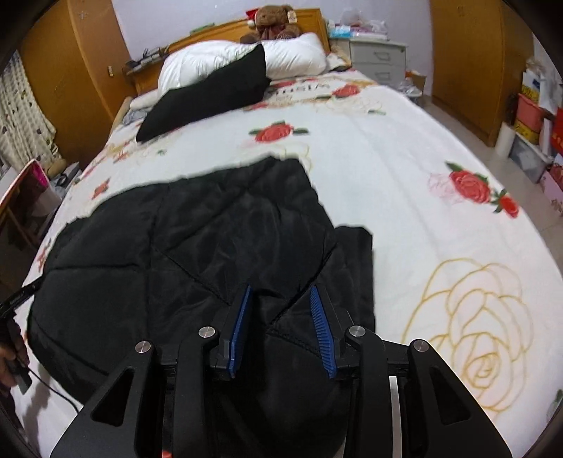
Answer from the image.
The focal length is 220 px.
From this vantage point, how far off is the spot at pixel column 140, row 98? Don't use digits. ninety-six centimetres
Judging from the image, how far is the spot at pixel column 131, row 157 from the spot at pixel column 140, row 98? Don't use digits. seventy-nine centimetres
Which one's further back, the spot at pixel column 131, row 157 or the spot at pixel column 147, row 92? the spot at pixel column 147, row 92
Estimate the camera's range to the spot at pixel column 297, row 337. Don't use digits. eleven centimetres
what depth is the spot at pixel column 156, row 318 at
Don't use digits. thirteen centimetres
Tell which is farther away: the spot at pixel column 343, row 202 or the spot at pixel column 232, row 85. the spot at pixel column 232, row 85
